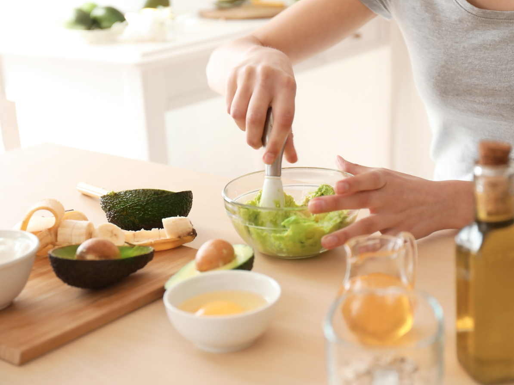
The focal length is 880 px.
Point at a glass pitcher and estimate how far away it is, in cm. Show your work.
Location: (375, 277)
Endpoints: (373, 344), (383, 235)
Span in pixels = √((383 − 373)² + (344 − 235)²) = 109 px
Real span ≈ 9.8 cm
Depth = focal length × real span ÷ span in pixels = 880 × 9.8 ÷ 109 = 79.1 cm
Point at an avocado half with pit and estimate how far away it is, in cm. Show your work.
Location: (97, 266)
Endpoints: (52, 269), (152, 258)
Span in pixels = √((152 − 52)² + (269 − 258)²) = 101 px
Real span ≈ 9.9 cm
Depth = focal length × real span ÷ span in pixels = 880 × 9.9 ÷ 101 = 86.3 cm
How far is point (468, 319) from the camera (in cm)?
72.1
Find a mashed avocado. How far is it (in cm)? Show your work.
Location: (292, 226)
Endpoints: (239, 232), (354, 218)
Span in pixels = √((354 − 239)² + (232 − 218)²) = 116 px
Real span ≈ 12.5 cm
Depth = focal length × real span ÷ span in pixels = 880 × 12.5 ÷ 116 = 94.8 cm
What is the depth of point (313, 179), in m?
1.080
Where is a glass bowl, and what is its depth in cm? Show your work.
Location: (285, 220)
Endpoints: (226, 211), (357, 214)
Span in pixels = √((357 − 226)² + (214 − 211)²) = 131 px
Real span ≈ 14.3 cm
Depth = focal length × real span ÷ span in pixels = 880 × 14.3 ÷ 131 = 96.1 cm
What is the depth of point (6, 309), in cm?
85.7
